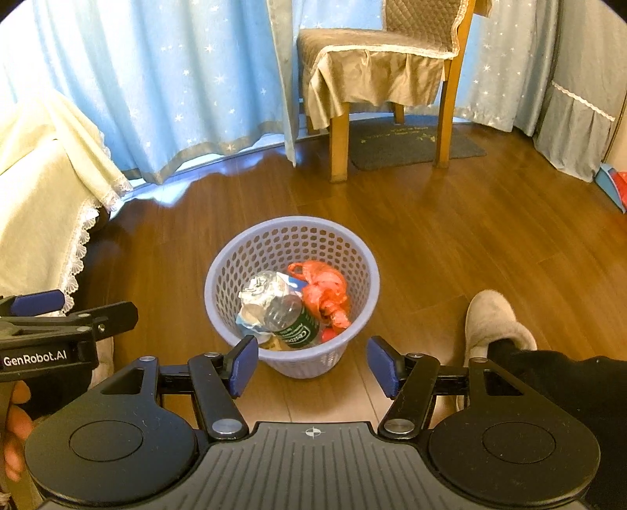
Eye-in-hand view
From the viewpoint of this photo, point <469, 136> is 103.5 cm away.
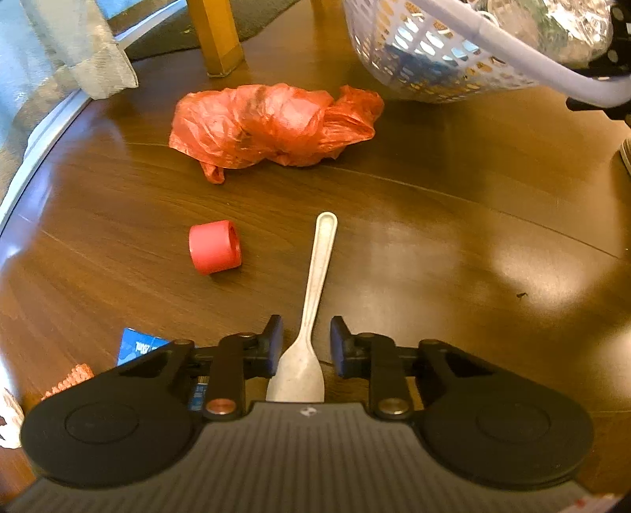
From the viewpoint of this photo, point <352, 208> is 20.9 cm away.
